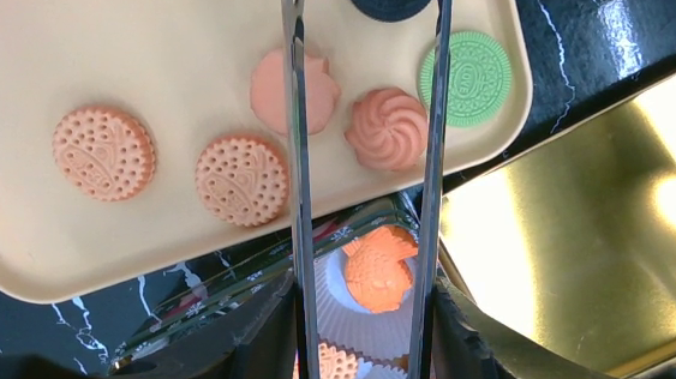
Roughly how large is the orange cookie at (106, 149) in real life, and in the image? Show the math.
True size ≈ 4.7 cm
Edge pixels: (73, 183), (136, 120)
Apparent size = √((136 − 73)² + (183 − 120)²) = 89 px
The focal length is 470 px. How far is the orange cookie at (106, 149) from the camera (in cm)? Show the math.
Distance = focal length × true size / apparent size = 470 × 4.7 / 89 = 24.8 cm
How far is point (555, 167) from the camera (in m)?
0.249
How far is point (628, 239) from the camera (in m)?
0.263
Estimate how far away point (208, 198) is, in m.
0.240
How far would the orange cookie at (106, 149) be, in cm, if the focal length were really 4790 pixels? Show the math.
Distance = focal length × true size / apparent size = 4790 × 4.7 / 89 = 253.0 cm
